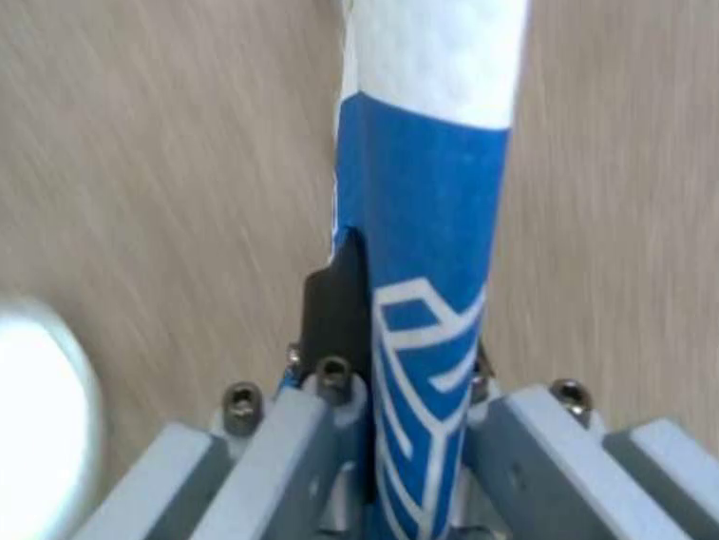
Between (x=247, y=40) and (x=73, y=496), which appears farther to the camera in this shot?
(x=247, y=40)

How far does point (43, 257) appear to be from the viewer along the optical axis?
0.935 feet

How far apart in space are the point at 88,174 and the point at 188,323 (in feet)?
0.359

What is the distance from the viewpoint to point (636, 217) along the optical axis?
0.280 m

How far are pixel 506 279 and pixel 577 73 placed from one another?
0.116 meters

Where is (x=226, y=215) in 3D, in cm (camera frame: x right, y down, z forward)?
(-8.4, -2.6, 28.8)

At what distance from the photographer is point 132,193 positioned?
293 mm

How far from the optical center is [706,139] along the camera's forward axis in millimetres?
290

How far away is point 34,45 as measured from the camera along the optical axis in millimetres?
322

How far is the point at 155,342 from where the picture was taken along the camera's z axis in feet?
0.887

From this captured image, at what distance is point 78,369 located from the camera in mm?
239

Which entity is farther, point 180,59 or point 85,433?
point 180,59

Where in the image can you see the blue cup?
(431, 208)

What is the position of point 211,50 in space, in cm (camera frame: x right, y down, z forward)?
(-10.4, -11.4, 31.6)

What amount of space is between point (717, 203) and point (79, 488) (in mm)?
375

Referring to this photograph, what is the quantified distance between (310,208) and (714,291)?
232mm

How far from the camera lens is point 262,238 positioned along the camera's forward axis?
28.4 cm
